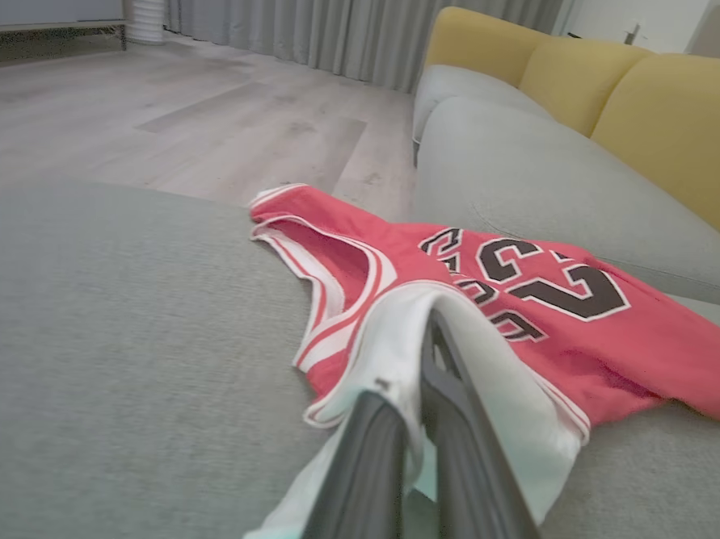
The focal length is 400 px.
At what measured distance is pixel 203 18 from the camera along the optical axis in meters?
3.196

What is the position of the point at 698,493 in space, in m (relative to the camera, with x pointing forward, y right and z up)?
(0.160, 0.162, -0.108)

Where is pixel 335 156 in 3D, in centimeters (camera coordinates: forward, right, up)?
(164.1, -9.2, 45.5)

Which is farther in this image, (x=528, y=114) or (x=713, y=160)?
(x=528, y=114)

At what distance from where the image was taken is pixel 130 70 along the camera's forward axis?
82.69 inches

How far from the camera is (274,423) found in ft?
0.560

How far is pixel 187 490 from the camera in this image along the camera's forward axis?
0.144 meters

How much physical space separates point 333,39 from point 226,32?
814mm

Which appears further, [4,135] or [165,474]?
[4,135]

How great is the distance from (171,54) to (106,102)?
3.905ft

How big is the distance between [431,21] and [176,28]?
193.1cm

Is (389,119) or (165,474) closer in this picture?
(165,474)

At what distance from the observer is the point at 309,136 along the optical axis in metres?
1.772

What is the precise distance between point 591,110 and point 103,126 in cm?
172.2

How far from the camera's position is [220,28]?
3228 millimetres

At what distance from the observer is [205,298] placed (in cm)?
23.8

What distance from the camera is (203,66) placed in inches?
98.54
